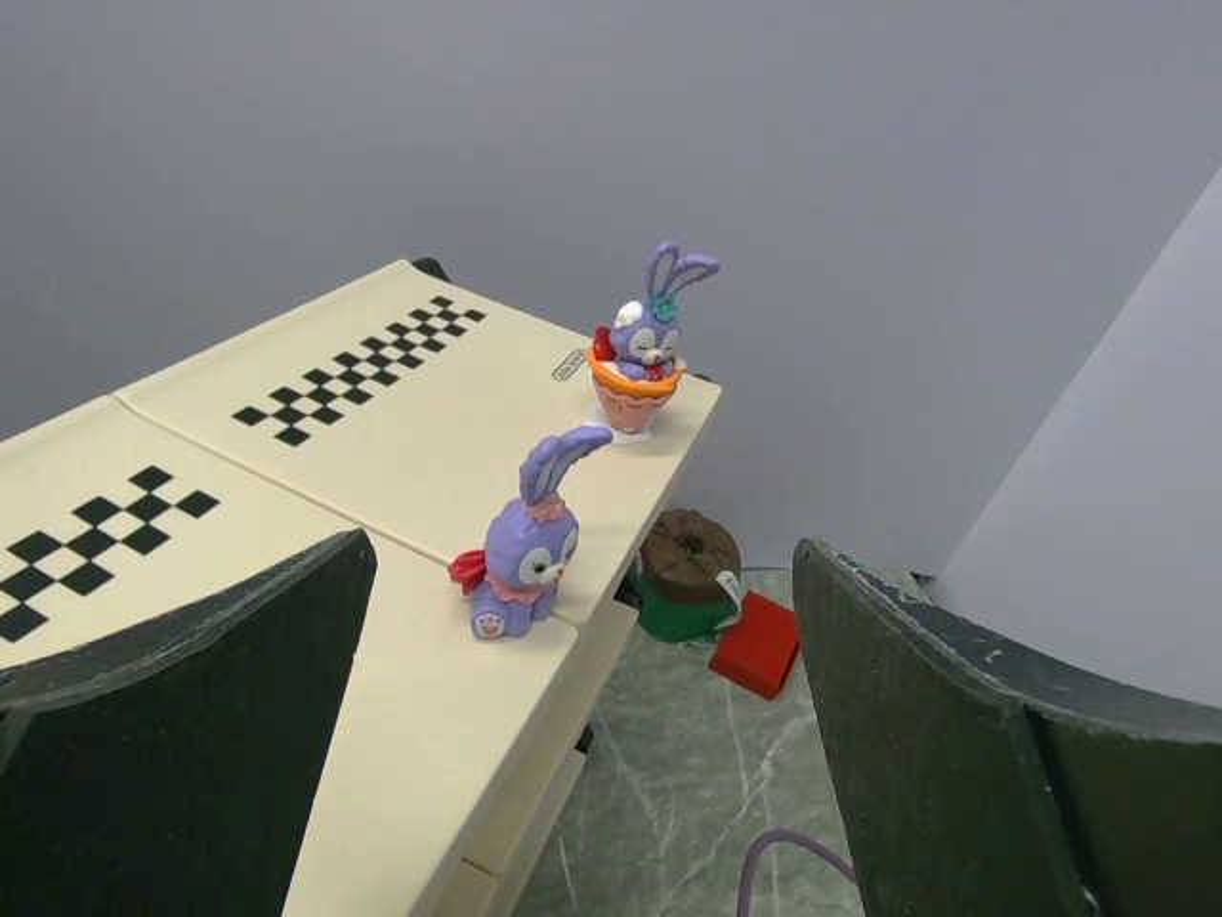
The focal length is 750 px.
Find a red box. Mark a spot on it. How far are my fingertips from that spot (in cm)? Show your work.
Where the fingertips would meet: at (578, 552), depth ≈ 14.9 cm
Red box: at (757, 650), depth ≈ 86.2 cm
Ahead = object depth - fingertip depth = 86.2 - 14.9 = 71.3 cm
Right of the fingertips ≈ 17.7 cm
Down from the fingertips ≈ 19.8 cm
Total distance = sqrt(ahead^2 + right^2 + down^2) = sqrt(71.3^2 + 17.7^2 + 19.8^2) = 76.1 cm
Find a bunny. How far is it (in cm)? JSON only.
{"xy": [510, 577], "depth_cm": 25.9}
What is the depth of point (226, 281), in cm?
72.7
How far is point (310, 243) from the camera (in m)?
0.710
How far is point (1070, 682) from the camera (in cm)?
7.8
